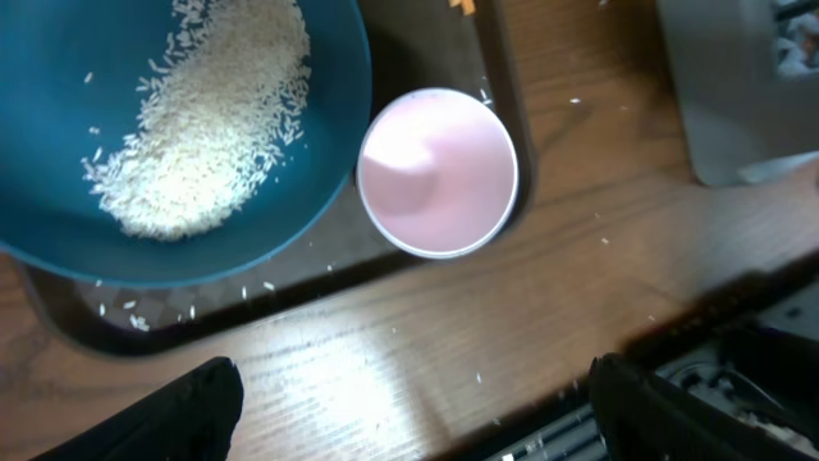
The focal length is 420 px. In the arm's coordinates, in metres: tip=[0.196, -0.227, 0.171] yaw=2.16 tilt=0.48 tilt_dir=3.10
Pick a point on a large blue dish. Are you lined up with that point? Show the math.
Large blue dish: pixel (67, 39)
Where the gripper would land: (329, 264)
Gap right in the image: about -0.133 m
Gap up in the image: about 0.123 m
Image right, in the arm's axes = (cos(yaw), sin(yaw)) = (cos(2.16), sin(2.16)) = (-0.556, 0.831)
Image up, in the arm's axes = (-sin(yaw), cos(yaw)) = (-0.831, -0.556)
Move = gap right * image right + gap up * image up = -0.133 * (-0.556, 0.831) + 0.123 * (-0.831, -0.556) = (-0.028, -0.179) m
Goal = tip + move = (0.196, -0.227) + (-0.028, -0.179) = (0.168, -0.406) m
Length of the move = sqrt((-0.028)^2 + (-0.179)^2) = 0.181 m
Lined up (within 0.02 m)? 0.181 >= 0.02, so no
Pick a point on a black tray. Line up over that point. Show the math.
Black tray: pixel (439, 49)
Where the gripper would land: (329, 264)
Gap right in the image: about 0.071 m
Gap up in the image: about 0.139 m
Image right, in the arm's axes = (cos(yaw), sin(yaw)) = (cos(2.16), sin(2.16)) = (-0.556, 0.831)
Image up, in the arm's axes = (-sin(yaw), cos(yaw)) = (-0.831, -0.556)
Move = gap right * image right + gap up * image up = 0.071 * (-0.556, 0.831) + 0.139 * (-0.831, -0.556) = (-0.155, -0.018) m
Goal = tip + move = (0.196, -0.227) + (-0.155, -0.018) = (0.041, -0.245) m
Length of the move = sqrt((-0.155)^2 + (-0.018)^2) = 0.156 m
Lined up to begin with (within 0.02 m)? 0.156 >= 0.02, so no
